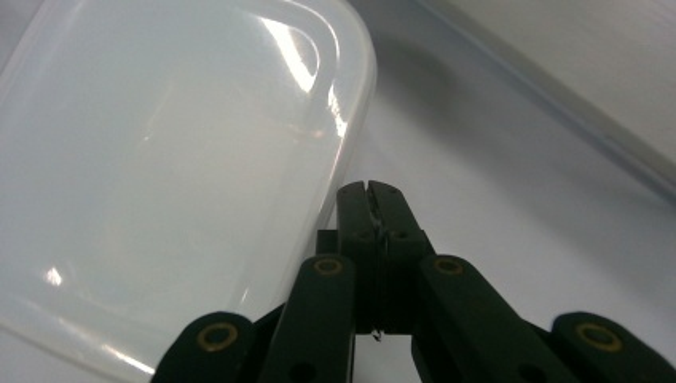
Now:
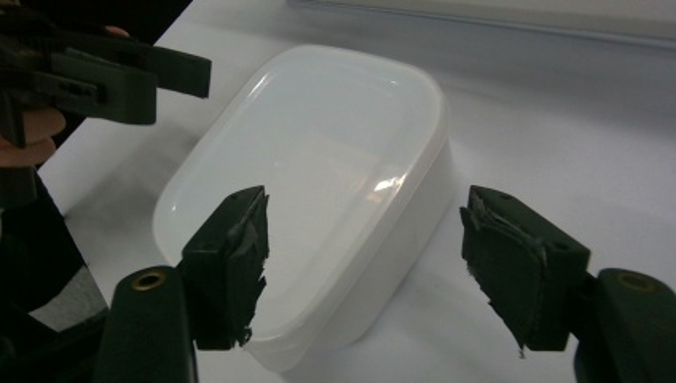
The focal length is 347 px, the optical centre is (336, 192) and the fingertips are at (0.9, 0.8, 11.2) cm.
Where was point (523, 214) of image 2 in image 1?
[240, 325]
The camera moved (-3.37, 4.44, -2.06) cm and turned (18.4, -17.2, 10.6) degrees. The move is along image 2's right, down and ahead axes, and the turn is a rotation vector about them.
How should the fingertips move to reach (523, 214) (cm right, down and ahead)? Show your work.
Same point in image 1: (240, 325)
Lens distortion: small
Corrected for the turn = (240, 325) rotated by (-18.4, 17.2, -10.6) degrees = (380, 479)
Shift in y = 479 - 214 = 265 px
Pixels from centre = 479 - 192 = 287 px
Depth = (focal length · move down - pixels from centre · move ahead) / shift = (347 · 4.44 - 287 · (-2.06)) / 265 = (1540.68 - (-591.22)) / 265 = 2131.9 / 265 = 8.0 cm
Right of the camera = (x - centre x) · depth / focal length = (523 - 336) · 8.0 / 347 = 4.3 cm
Down from the camera = (y - centre y) · depth / focal length = (214 - 192) · 8.0 / 347 = 0.5 cm
Offset = (right, down, depth) - fingertips = (4.3, 0.5, 8.0) - (0.9, 0.8, 11.2) = (3.4, -0.3, -3.2) cm
Would the fingertips close on that exact spot? maybe
